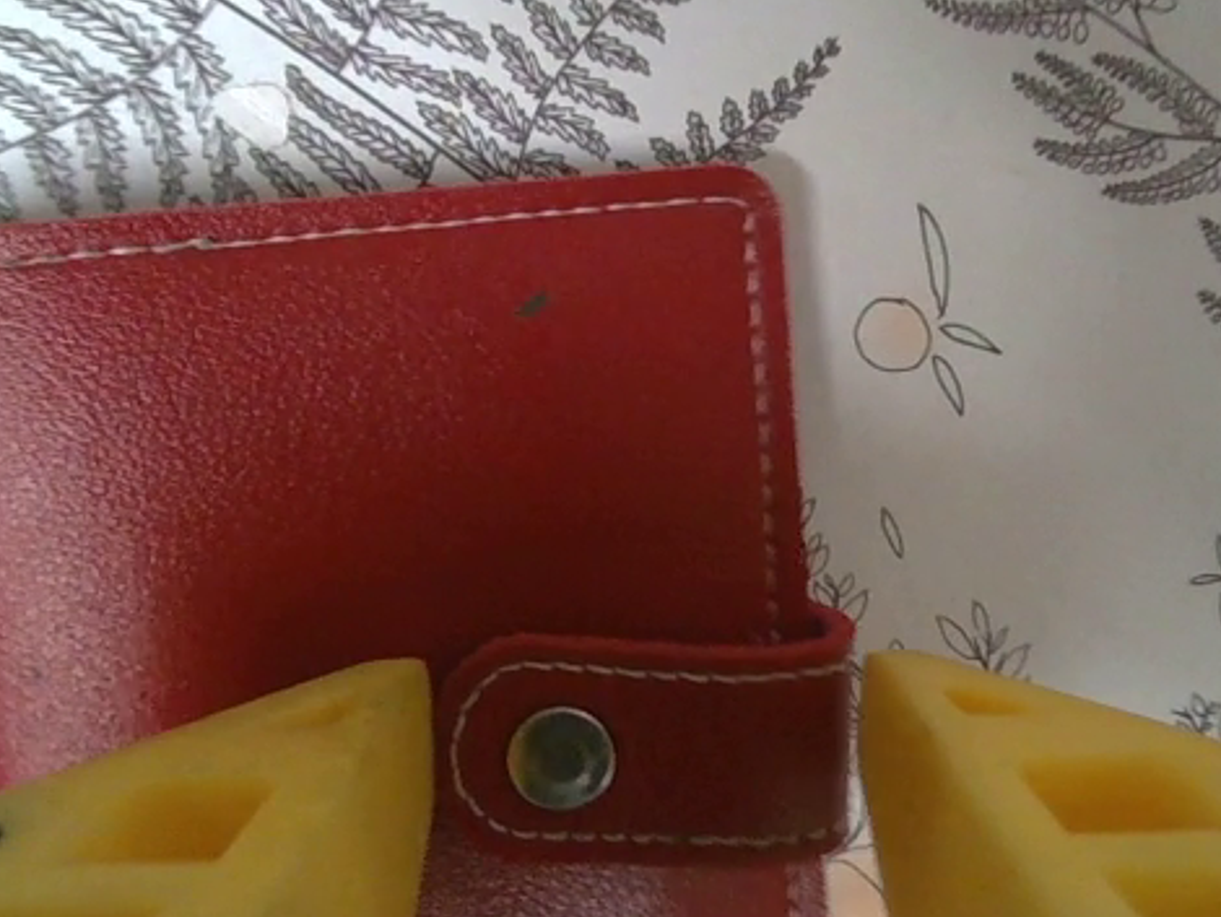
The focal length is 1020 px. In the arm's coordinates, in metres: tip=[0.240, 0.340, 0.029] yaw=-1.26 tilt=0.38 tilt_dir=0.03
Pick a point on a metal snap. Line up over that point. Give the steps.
Metal snap: at (562, 757)
Going straight down, the gripper lands at: (649, 702)
Gap right in the picture ~ -0.008 m
Gap up in the picture ~ -0.003 m
Picture right, in the arm's axes = (cos(yaw), sin(yaw)) = (cos(-1.26), sin(-1.26)) = (0.306, -0.952)
Picture up, in the arm's axes = (-sin(yaw), cos(yaw)) = (0.952, 0.306)
Move = gap right * picture right + gap up * picture up = -0.008 * (0.306, -0.952) + (-0.003) * (0.952, 0.306) = (-0.005, 0.007) m
New position = tip + move = (0.240, 0.340) + (-0.005, 0.007) = (0.235, 0.347) m
Length of the move = sqrt((-0.005)**2 + 0.007**2) = 0.009 m
Lined up before moving (within 0.02 m)? 0.009 < 0.02, so yes
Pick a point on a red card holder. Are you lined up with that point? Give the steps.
Red card holder: at (250, 448)
Going straight down, the gripper lands at: (649, 702)
Gap right in the picture ~ -0.035 m
Gap up in the picture ~ 0.024 m
Picture right, in the arm's axes = (cos(yaw), sin(yaw)) = (cos(-1.26), sin(-1.26)) = (0.306, -0.952)
Picture up, in the arm's axes = (-sin(yaw), cos(yaw)) = (0.952, 0.306)
Move = gap right * picture right + gap up * picture up = -0.035 * (0.306, -0.952) + 0.024 * (0.952, 0.306) = (0.012, 0.041) m
New position = tip + move = (0.240, 0.340) + (0.012, 0.041) = (0.252, 0.381) m
Length of the move = sqrt(0.012**2 + 0.041**2) = 0.043 m
Lined up (within 0.02 m)? 0.043 >= 0.02, so no
